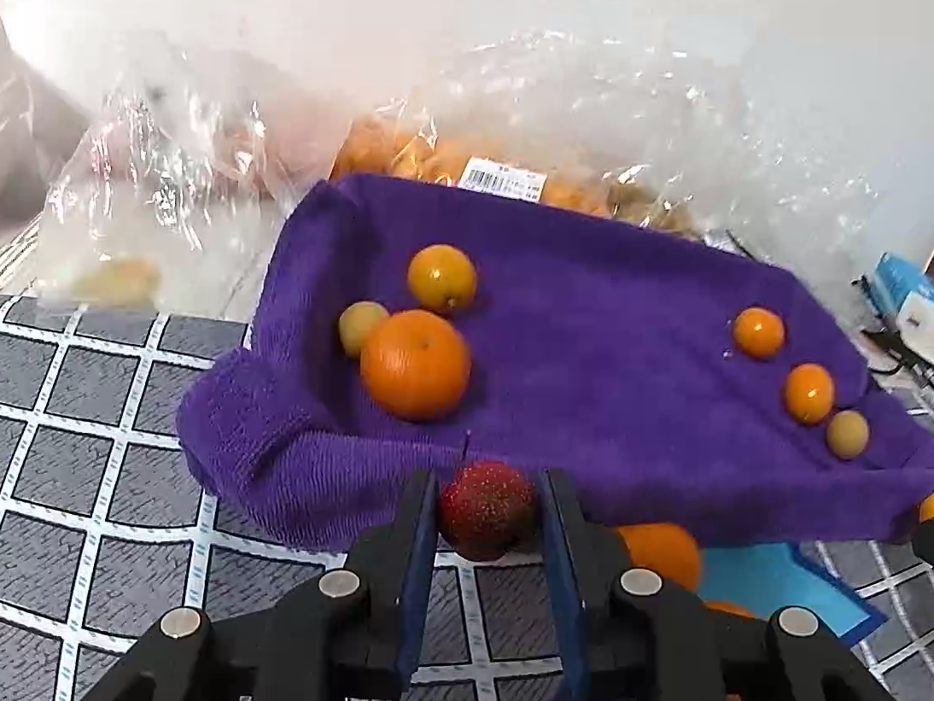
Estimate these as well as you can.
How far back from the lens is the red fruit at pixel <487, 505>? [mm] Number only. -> 112
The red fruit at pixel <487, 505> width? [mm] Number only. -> 23
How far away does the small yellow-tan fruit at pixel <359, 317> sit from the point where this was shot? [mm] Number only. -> 206
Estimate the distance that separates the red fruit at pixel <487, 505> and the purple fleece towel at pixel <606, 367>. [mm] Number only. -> 156
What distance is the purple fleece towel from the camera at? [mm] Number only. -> 254
